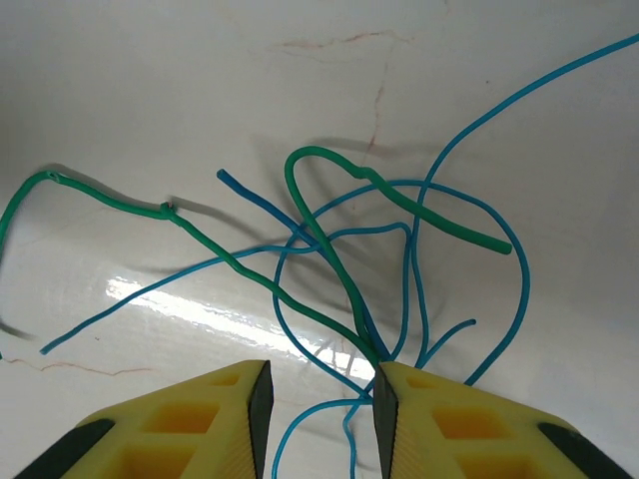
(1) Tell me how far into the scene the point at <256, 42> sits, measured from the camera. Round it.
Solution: The depth is 0.13m.
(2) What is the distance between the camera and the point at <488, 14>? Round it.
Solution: About 0.12m.
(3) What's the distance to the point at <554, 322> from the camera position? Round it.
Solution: 0.14m from the camera.
